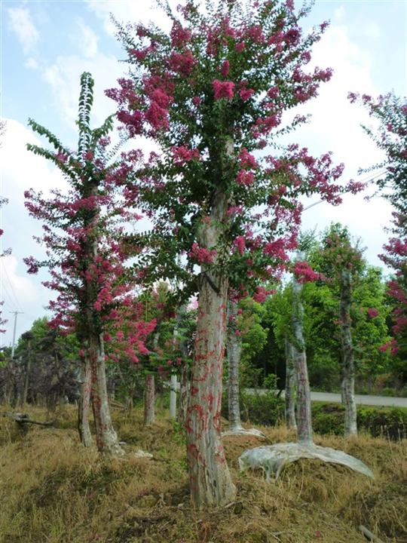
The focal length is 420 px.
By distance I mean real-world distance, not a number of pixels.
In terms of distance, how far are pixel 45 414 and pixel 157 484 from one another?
15.3 m

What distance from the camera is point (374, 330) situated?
984 inches

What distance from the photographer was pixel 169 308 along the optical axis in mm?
6559

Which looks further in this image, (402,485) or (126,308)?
(126,308)

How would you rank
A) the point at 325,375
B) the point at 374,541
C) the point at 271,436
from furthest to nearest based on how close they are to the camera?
the point at 325,375, the point at 271,436, the point at 374,541

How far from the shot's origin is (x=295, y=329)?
10.8 m

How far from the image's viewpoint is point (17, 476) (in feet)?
26.0

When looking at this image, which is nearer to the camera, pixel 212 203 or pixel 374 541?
pixel 374 541

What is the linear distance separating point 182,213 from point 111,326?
5.28m

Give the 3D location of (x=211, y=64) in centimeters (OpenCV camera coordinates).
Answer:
(13, -332, 673)

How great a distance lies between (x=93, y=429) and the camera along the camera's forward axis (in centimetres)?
1480

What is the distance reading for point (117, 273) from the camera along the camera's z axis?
979cm

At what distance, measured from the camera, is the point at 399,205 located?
9.72m

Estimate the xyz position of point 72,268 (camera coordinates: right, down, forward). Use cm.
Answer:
(-314, -6, 1009)

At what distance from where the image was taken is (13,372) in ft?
93.2

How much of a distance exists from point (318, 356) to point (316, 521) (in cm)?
2347

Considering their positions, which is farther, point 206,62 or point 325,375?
point 325,375

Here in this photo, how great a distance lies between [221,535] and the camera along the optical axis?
433cm

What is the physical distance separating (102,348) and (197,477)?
16.5ft

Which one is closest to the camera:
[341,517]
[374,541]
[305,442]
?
[374,541]

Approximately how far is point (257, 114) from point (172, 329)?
11.1 m

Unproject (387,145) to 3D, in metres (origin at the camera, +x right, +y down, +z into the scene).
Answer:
(4.17, -2.86, 9.49)

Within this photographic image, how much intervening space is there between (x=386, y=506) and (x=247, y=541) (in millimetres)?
2799
